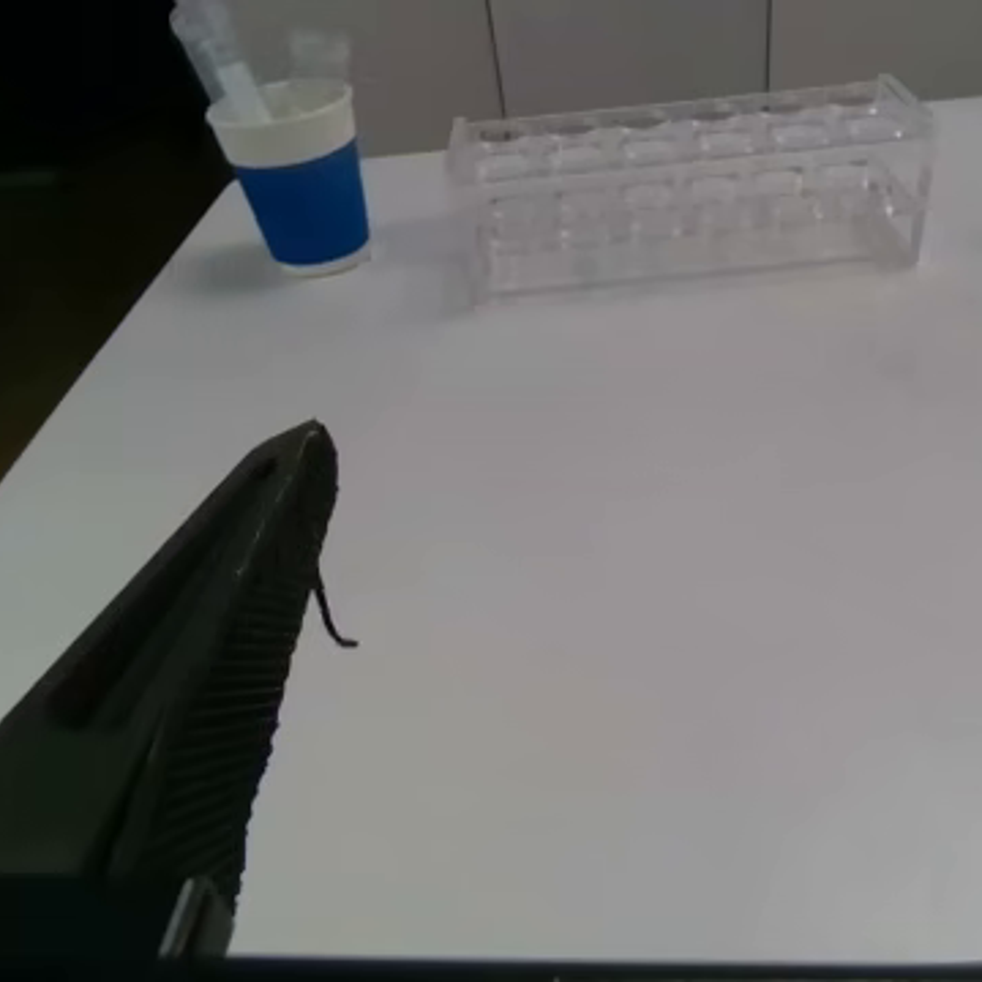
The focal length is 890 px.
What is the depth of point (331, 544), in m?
0.335
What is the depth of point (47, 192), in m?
2.903
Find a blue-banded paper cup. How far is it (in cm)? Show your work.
Pixel: (290, 154)
Opposite edges: (276, 82), (301, 274)
Span in the image = √((301 − 276)² + (274 − 82)²) = 194 px
Physical span ≈ 10.1 cm
Depth = focal length × physical span ÷ span in the image = 890 × 10.1 ÷ 194 = 46.3 cm
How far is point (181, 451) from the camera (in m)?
0.391
